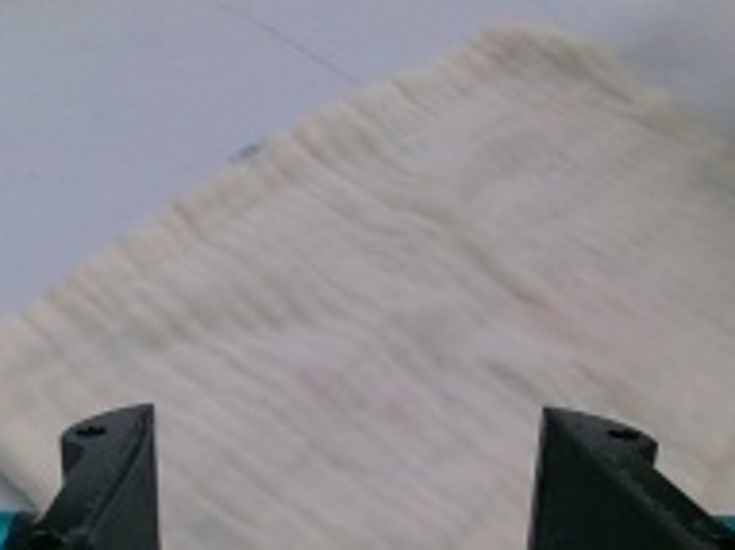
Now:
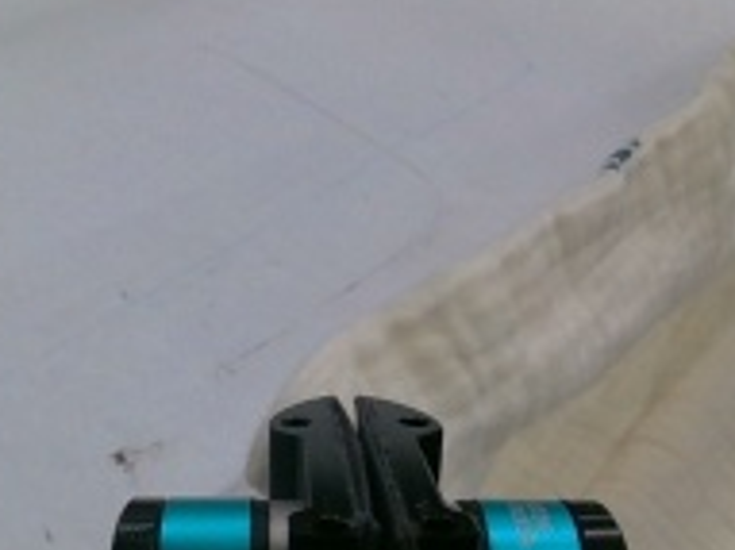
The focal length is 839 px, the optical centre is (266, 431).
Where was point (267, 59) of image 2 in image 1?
[286, 18]
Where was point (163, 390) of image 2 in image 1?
[193, 389]
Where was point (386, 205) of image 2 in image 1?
[419, 182]
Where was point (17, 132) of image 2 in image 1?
[24, 99]
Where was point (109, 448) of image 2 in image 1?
hidden
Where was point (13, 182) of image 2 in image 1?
[22, 156]
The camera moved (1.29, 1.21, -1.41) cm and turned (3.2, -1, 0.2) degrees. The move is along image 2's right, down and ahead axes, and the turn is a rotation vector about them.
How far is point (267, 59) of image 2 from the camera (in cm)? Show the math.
Same point in image 1: (286, 18)
Lens distortion: small
With the camera's turn undone = (286, 18) rotated by (-3.2, 1, -0.2) degrees = (299, 74)
Disparity in x = 299 - 267 = 32 px
Pixels from centre = 299 - 266 = 33 px
Depth = (focal length * move right - pixels from centre * move ahead) / disparity = (839 * 1.29 - 33 * (-1.41)) / 32 = (1082.31 - (-46.53)) / 32 = 1128.84 / 32 = 35.3 cm
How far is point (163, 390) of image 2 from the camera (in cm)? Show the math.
Same point in image 1: (193, 389)
Lens distortion: small
With the camera's turn undone = (193, 389) rotated by (-3.2, 1, -0.2) degrees = (208, 436)
Disparity in y = 436 - 390 = 46 px
Pixels from centre = 436 - 431 = 5 px
Depth = (focal length * move down - pixels from centre * move ahead) / disparity = (839 * 1.21 - 5 * (-1.41)) / 46 = (1015.19 - (-7.05)) / 46 = 1022.24 / 46 = 22.2 cm
